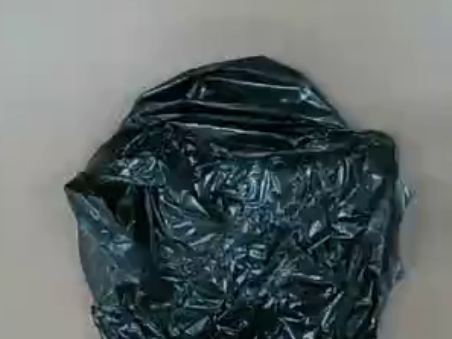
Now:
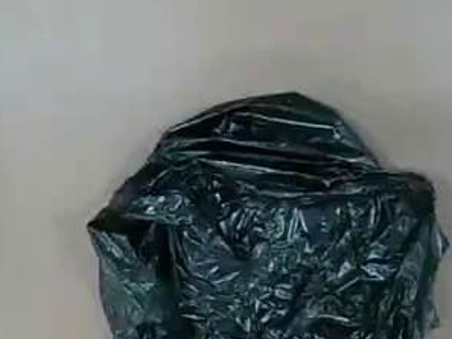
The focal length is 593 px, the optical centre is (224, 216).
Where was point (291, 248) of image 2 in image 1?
[263, 209]
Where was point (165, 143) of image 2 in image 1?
[138, 108]
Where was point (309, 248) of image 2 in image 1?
[281, 208]
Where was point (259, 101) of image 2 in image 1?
[229, 65]
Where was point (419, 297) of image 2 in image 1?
[386, 251]
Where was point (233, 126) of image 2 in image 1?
[204, 91]
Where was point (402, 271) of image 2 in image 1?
[370, 228]
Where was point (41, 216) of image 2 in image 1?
[21, 184]
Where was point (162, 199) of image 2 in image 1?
[136, 162]
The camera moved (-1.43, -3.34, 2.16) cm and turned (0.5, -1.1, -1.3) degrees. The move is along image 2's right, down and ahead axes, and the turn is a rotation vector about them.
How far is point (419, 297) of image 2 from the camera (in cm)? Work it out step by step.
Same point in image 1: (386, 251)
Lens distortion: small
Without the rotation = (386, 251) rotated by (-0.5, 1.1, 1.3) degrees = (397, 260)
Shift in y = 260 - 297 = -37 px
Pixels from centre = 260 - 216 = 44 px
Depth = (focal length · move down - pixels from centre · move ahead) / shift = (593 · (-3.34) - 44 · 2.16) / (-37) = (-1980.62 - 95.04) / (-37) = -2075.66 / (-37) = 56.1 cm
